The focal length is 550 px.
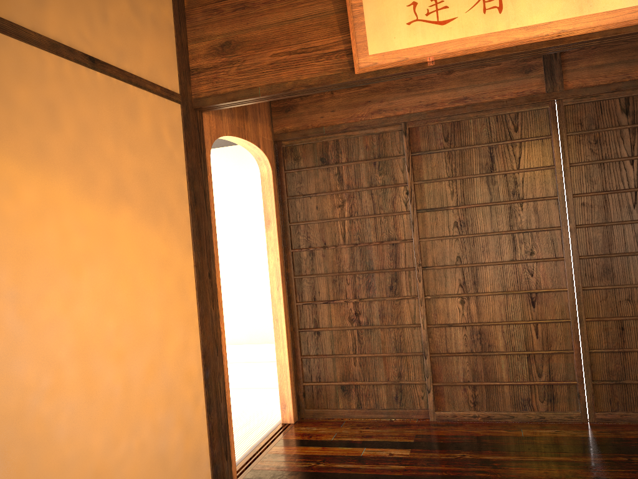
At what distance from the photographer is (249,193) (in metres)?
7.19

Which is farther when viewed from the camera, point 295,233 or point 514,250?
point 295,233

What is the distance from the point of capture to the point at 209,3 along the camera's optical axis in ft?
9.36

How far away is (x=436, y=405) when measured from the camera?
3.67 meters

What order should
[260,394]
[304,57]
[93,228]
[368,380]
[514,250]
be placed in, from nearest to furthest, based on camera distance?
[93,228]
[304,57]
[514,250]
[368,380]
[260,394]

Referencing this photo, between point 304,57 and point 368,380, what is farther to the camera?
point 368,380

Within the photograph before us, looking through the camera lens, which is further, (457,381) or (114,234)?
(457,381)

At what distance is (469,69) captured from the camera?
3596 millimetres

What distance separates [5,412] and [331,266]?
8.29ft

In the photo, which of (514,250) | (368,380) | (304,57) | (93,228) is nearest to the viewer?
(93,228)

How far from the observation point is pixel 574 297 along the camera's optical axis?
3.41 meters

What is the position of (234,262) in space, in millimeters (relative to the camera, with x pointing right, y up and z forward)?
(-1109, -517, 7253)

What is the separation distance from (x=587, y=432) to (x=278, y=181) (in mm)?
2528

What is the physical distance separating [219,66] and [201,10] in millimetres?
313

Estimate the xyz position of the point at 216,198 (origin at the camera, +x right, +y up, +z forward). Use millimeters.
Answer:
(-1361, 330, 7333)

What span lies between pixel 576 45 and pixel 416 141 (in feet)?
4.65

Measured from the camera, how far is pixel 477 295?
3.58 metres

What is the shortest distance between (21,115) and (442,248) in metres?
2.64

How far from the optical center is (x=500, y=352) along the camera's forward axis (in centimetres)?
354

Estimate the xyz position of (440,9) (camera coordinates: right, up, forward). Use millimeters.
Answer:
(541, 953, 2464)

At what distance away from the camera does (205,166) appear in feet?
9.66

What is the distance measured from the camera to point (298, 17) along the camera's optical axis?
2.71 metres

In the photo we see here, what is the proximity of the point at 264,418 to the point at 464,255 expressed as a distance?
6.14 ft
